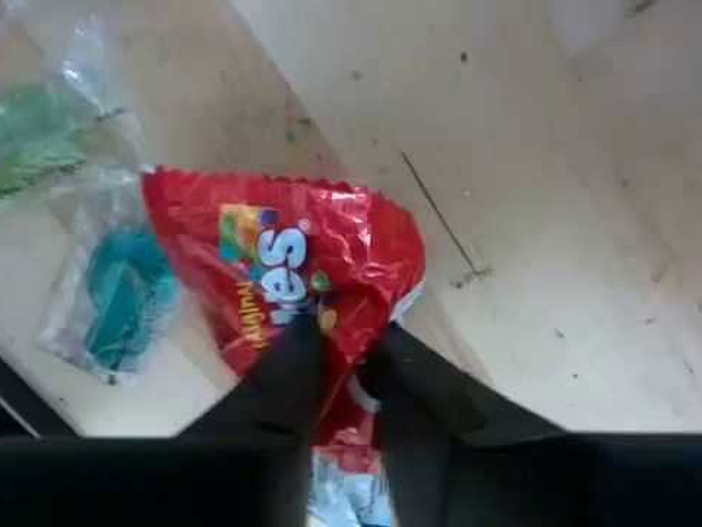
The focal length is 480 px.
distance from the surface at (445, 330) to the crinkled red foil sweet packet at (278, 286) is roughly 0.045 meters
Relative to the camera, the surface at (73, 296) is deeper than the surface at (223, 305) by 0.034 meters.
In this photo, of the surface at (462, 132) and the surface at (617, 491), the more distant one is the surface at (462, 132).
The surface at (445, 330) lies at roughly 0.116 meters from the camera.
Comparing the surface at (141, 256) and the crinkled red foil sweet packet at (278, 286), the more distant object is the surface at (141, 256).
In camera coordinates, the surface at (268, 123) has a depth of 0.101 meters.
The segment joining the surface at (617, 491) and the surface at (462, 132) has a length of 0.071 meters.
